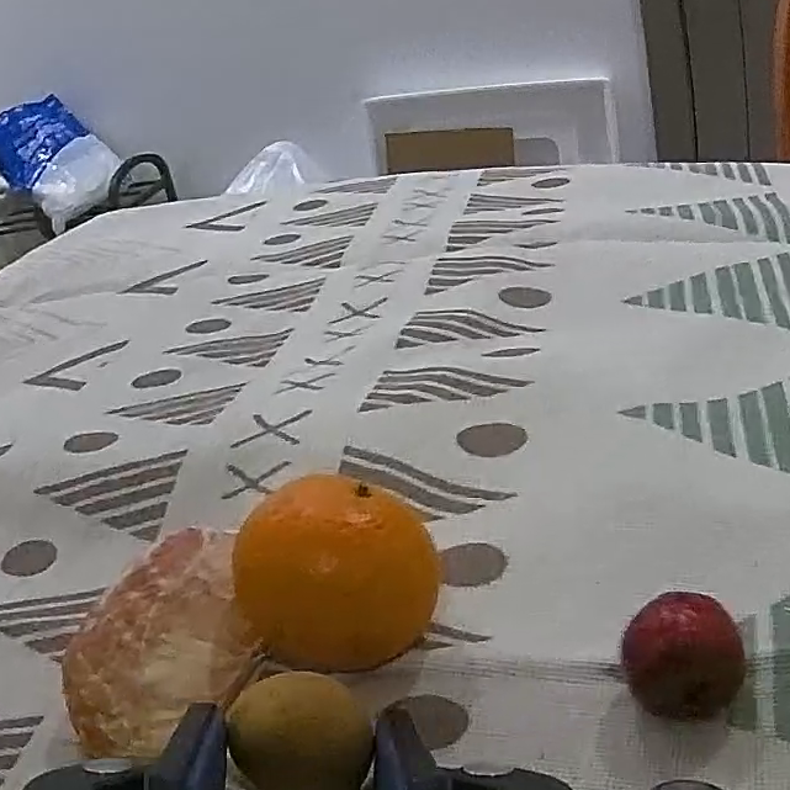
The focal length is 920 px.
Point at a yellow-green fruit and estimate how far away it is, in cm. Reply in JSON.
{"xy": [296, 730], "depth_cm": 13.7}
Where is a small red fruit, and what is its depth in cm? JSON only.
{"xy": [680, 647], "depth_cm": 15.3}
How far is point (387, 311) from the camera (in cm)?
32.6
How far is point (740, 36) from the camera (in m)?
1.27
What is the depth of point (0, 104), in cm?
189.0
